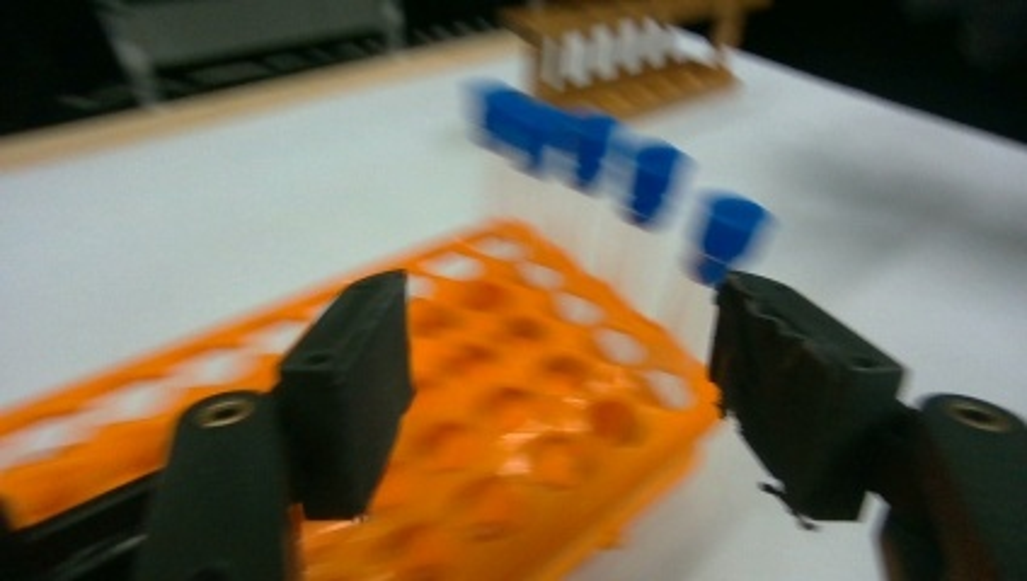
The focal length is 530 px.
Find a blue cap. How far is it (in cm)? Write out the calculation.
Location: (657, 158)
Endpoints: (633, 223), (665, 143)
Size in pixels = √((665 − 633)² + (223 − 143)²) = 86 px
Physical size ≈ 2.3 cm
Depth = focal length × physical size ÷ size in pixels = 530 × 2.3 ÷ 86 = 14.2 cm
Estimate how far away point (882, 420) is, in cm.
6.8
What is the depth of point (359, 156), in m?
0.366
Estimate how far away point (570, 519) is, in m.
0.137
